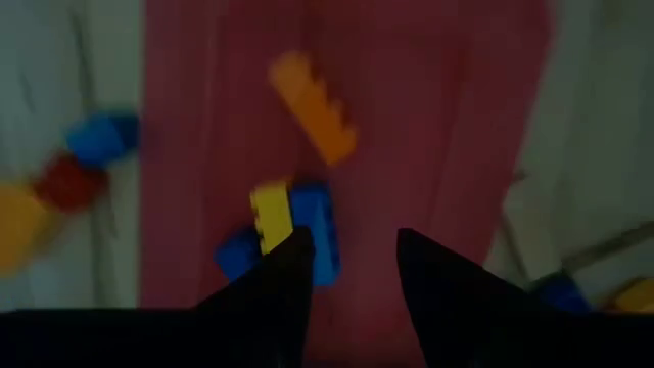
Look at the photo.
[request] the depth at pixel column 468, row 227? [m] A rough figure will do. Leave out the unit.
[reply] 0.24
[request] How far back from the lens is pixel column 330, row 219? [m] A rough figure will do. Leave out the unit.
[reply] 0.22
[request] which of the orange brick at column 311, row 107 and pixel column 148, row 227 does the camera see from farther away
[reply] pixel column 148, row 227
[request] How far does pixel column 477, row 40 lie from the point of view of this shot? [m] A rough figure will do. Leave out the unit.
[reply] 0.21
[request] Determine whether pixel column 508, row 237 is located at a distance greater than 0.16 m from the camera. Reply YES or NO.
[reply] YES
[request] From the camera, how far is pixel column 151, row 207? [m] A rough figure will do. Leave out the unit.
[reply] 0.24
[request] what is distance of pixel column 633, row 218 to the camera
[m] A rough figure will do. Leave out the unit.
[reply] 0.24
